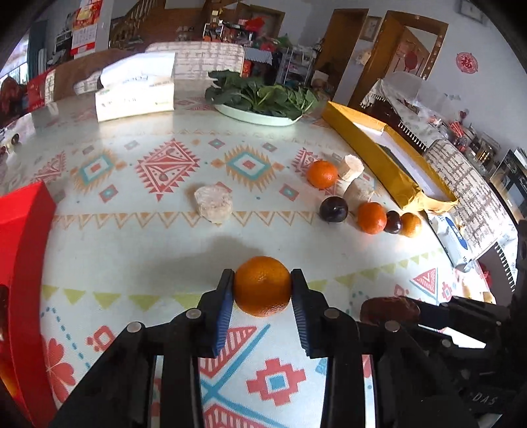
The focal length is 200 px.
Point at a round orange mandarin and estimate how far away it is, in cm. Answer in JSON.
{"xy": [262, 286], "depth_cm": 10.4}
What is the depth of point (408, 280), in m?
0.171
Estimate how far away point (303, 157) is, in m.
0.265
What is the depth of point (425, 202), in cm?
23.2
